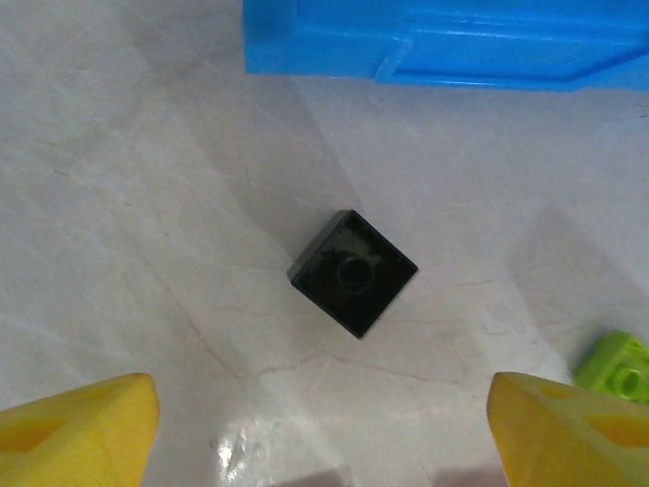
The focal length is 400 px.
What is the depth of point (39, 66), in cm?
13.2
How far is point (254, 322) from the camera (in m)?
0.151
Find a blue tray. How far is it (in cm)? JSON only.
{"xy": [521, 45], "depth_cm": 11.1}
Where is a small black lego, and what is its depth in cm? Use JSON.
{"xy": [350, 271], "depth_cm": 13.3}
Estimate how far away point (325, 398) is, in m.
0.158
